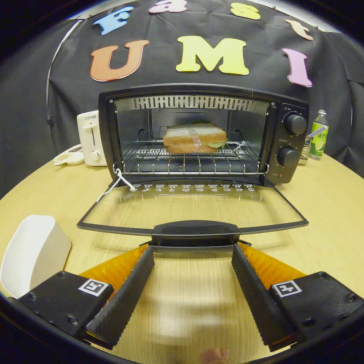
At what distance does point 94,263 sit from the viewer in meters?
0.159

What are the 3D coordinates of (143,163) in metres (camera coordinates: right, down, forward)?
(-0.071, -0.038, 0.296)

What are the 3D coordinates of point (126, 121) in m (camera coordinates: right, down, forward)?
(-0.100, -0.123, 0.267)

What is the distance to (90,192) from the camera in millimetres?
304

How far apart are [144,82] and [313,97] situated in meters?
0.890

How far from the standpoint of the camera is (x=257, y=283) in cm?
7.4

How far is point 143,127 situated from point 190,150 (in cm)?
18.5

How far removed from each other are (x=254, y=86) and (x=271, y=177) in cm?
64.7

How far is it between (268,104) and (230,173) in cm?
14.9

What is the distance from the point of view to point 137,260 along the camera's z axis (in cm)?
11.8

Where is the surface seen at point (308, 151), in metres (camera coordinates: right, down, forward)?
(0.395, -0.120, 0.405)

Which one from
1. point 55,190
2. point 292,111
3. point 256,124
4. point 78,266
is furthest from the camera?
point 55,190

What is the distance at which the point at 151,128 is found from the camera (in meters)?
0.415

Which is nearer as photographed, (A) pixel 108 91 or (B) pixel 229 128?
(A) pixel 108 91

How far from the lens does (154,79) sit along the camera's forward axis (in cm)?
62.7

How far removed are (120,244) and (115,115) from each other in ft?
0.692

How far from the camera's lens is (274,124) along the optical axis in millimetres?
213

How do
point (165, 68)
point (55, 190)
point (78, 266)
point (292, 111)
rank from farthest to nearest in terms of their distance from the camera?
point (165, 68)
point (55, 190)
point (292, 111)
point (78, 266)

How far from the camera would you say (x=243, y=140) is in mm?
350

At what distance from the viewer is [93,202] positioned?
274mm

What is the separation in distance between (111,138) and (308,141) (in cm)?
50.9

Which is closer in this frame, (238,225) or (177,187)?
(238,225)
